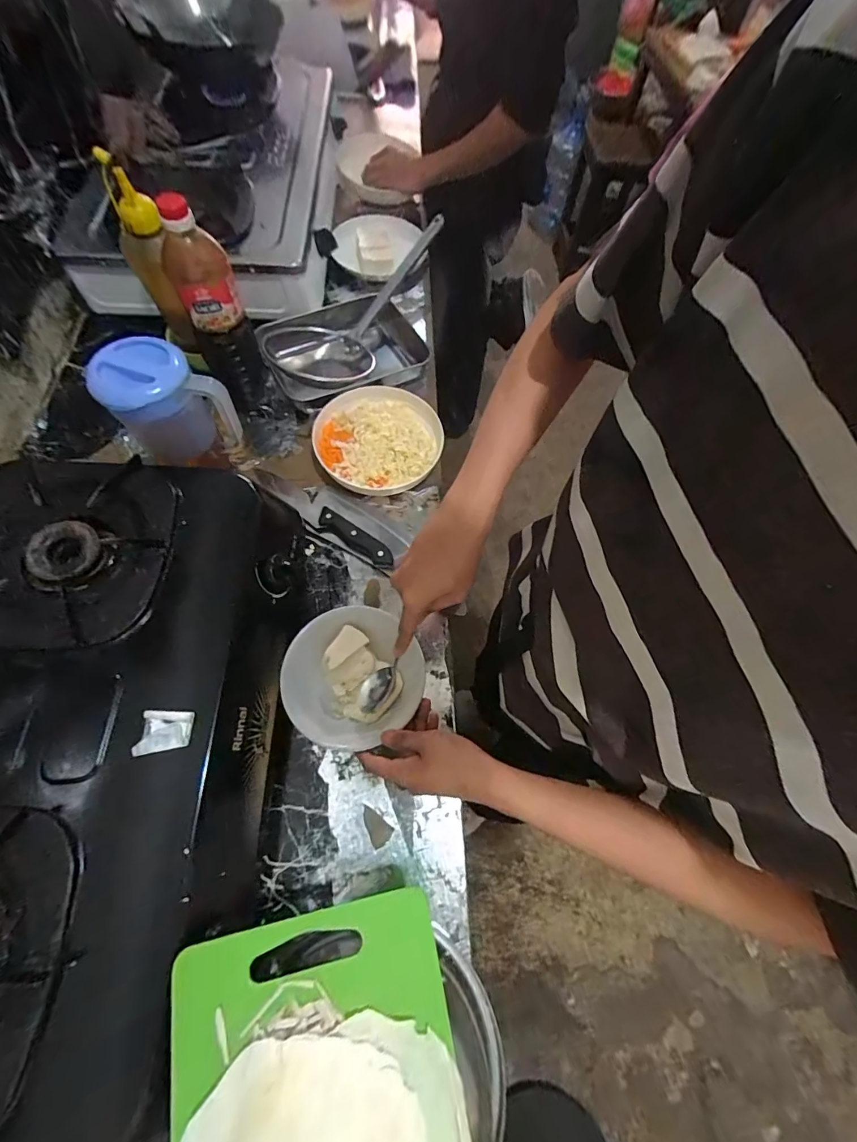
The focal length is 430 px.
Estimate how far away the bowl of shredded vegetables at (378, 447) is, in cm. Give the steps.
Edge pixels: (311, 441), (444, 441)
Actual size ≈ 20.2 cm
Size in the image = 444 - 311 = 133 px
Depth = focal length × actual size / size in the image = 430 × 20.2 / 133 = 65.3 cm
